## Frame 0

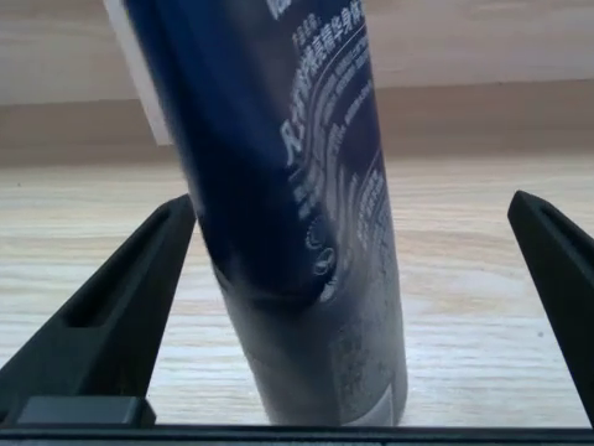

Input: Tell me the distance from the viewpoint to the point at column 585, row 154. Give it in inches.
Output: 11.5 in
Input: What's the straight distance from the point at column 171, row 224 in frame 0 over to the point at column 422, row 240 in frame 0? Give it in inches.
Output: 7.2 in
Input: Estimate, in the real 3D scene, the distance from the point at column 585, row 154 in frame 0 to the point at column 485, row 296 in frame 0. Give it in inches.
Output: 6.5 in
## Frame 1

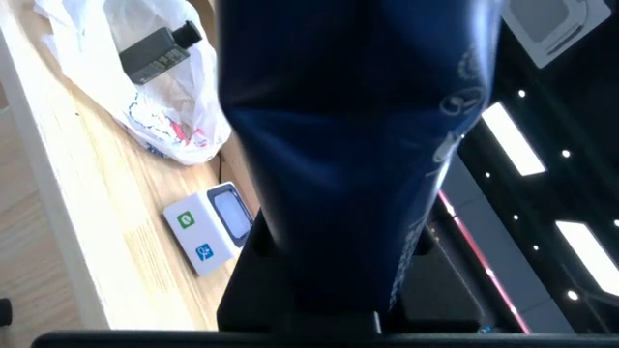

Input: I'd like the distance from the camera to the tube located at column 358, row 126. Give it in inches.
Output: 1.8 in
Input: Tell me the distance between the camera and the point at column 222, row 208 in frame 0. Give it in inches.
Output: 3.1 in
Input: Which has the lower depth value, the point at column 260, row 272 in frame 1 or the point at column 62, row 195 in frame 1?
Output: The point at column 260, row 272 in frame 1
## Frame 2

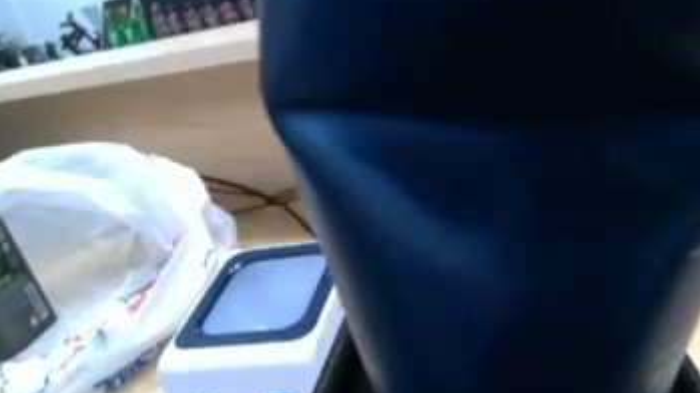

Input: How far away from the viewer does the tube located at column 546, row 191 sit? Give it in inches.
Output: 1.8 in
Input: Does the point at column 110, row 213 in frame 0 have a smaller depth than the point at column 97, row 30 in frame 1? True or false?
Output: True
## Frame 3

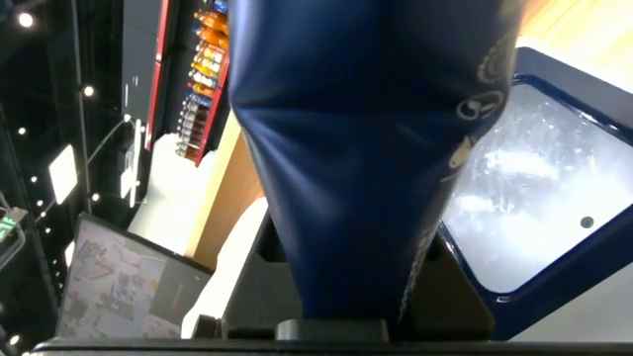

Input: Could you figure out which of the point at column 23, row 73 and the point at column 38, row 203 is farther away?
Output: The point at column 38, row 203
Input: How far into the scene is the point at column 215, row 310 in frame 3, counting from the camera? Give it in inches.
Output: 13.0 in
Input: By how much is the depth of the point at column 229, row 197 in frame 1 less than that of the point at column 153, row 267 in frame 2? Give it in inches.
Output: 6.4 in
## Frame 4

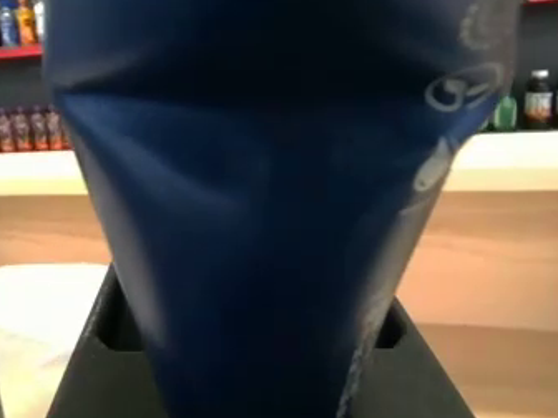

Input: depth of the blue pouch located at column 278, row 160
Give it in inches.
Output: 1.9 in
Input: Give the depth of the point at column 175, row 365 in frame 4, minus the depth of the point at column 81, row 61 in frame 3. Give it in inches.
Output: -128.9 in
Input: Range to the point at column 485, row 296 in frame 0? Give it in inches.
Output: 8.7 in
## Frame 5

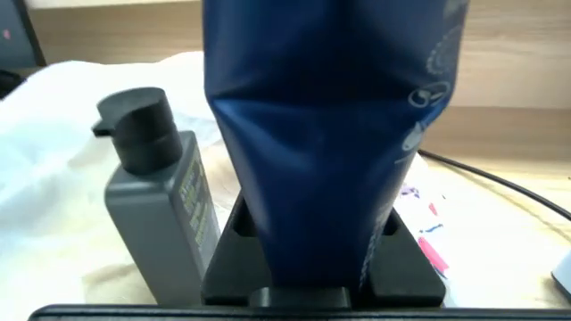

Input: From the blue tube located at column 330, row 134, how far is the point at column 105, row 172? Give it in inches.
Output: 6.3 in
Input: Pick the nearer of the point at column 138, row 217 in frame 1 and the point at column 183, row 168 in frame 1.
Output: The point at column 138, row 217 in frame 1
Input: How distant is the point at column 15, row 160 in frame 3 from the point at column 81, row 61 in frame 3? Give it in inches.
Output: 45.6 in
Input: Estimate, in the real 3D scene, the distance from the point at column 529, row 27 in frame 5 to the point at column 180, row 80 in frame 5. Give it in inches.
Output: 15.0 in
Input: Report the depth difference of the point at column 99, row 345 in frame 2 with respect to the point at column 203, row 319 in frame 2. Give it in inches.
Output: 2.3 in
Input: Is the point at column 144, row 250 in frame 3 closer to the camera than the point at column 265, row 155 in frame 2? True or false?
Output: True
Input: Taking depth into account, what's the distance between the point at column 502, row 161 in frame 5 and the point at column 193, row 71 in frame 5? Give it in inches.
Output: 12.0 in
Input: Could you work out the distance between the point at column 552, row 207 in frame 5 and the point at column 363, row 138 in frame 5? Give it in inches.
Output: 10.8 in
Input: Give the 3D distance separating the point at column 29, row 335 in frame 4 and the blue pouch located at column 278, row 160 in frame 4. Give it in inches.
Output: 14.1 in
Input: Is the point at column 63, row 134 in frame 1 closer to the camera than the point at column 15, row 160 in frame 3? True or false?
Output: True
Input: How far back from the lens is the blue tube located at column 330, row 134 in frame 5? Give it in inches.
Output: 1.8 in
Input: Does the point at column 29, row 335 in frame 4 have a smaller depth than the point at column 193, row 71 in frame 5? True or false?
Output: False
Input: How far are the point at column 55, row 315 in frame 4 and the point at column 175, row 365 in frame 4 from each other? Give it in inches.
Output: 13.2 in
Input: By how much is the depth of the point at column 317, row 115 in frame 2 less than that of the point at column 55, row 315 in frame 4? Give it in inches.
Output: 12.1 in
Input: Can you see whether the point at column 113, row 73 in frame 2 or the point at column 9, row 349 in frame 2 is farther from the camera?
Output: The point at column 113, row 73 in frame 2
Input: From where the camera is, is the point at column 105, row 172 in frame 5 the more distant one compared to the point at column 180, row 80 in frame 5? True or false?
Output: False
